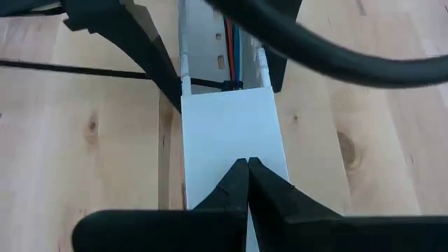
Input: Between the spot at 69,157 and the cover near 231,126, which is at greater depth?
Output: the spot at 69,157
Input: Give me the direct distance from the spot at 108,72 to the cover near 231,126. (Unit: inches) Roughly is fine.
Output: approx. 4 inches
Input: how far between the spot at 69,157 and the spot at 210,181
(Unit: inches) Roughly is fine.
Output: approx. 4 inches
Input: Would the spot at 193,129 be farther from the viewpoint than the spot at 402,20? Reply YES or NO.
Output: NO
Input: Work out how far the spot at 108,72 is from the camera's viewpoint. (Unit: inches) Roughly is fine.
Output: approx. 6 inches
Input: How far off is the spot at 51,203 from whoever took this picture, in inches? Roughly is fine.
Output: approx. 5 inches
